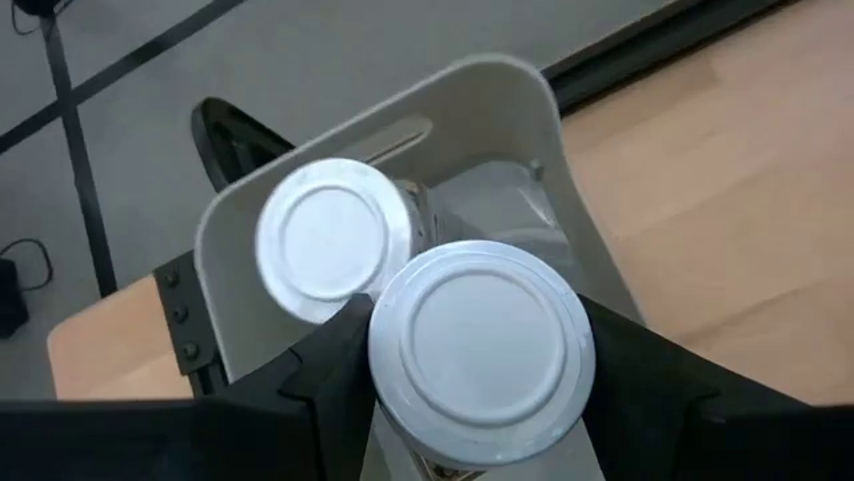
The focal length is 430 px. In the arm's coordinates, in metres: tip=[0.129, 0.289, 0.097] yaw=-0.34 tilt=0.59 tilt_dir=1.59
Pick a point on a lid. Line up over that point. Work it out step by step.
Lid: at (482, 338)
Where the gripper would land: (470, 320)
Gap right in the picture ≈ 0.006 m
Gap up in the picture ≈ -0.004 m
Picture right, in the arm's axes = (cos(yaw), sin(yaw)) = (cos(-0.34), sin(-0.34)) = (0.943, -0.333)
Picture up, in the arm's axes = (-sin(yaw), cos(yaw)) = (0.333, 0.943)
Move = gap right · picture right + gap up · picture up = 0.006 · (0.943, -0.333) + (-0.004) · (0.333, 0.943) = (0.004, -0.006) m
Target = tip + move = (0.129, 0.289) + (0.004, -0.006) = (0.133, 0.283) m
Distance to move = √(0.004² + (-0.006)²) = 0.007 m
Already lined up (within 0.02 m)? 0.007 < 0.02, so yes
